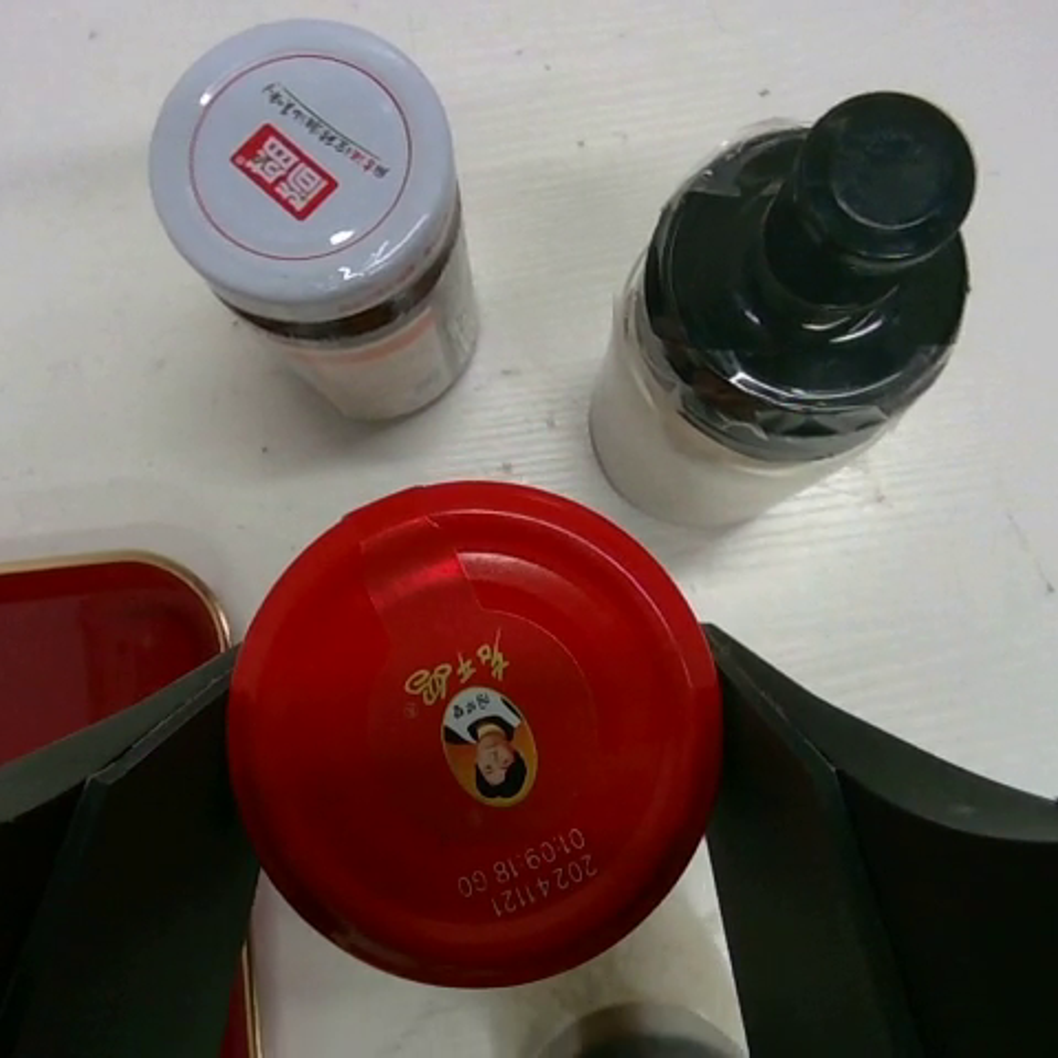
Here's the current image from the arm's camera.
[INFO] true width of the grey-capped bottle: 0.06 metres
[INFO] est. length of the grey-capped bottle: 0.10 metres
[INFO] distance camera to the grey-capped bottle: 0.17 metres
